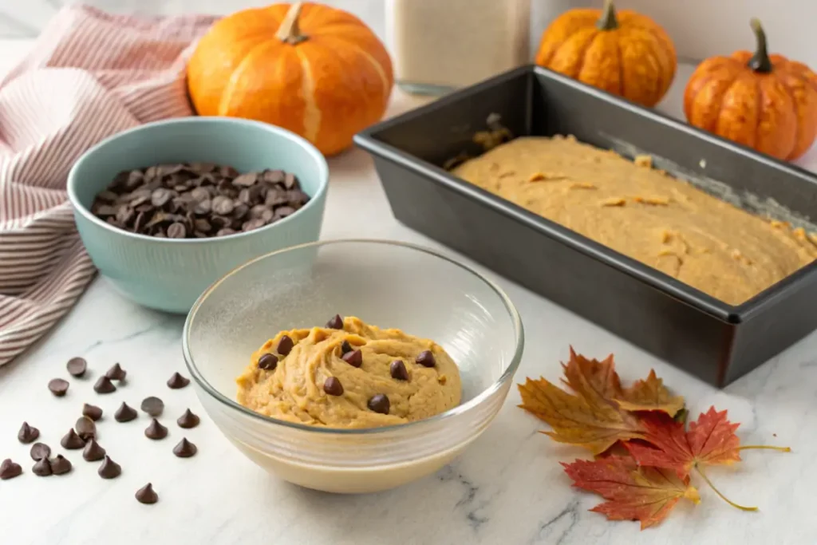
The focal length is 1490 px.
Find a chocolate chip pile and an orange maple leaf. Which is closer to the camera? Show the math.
Chocolate chip pile: at (197, 200), depth ~ 82.3 cm
Orange maple leaf: at (631, 488), depth ~ 68.4 cm
Comparison: 68.4 < 82.3
Closer: orange maple leaf
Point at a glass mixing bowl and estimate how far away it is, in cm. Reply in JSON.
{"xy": [374, 302], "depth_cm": 77.3}
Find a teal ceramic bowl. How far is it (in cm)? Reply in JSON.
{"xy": [191, 257], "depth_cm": 76.7}
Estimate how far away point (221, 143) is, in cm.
87.9
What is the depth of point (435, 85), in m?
1.016
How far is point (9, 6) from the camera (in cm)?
109.9
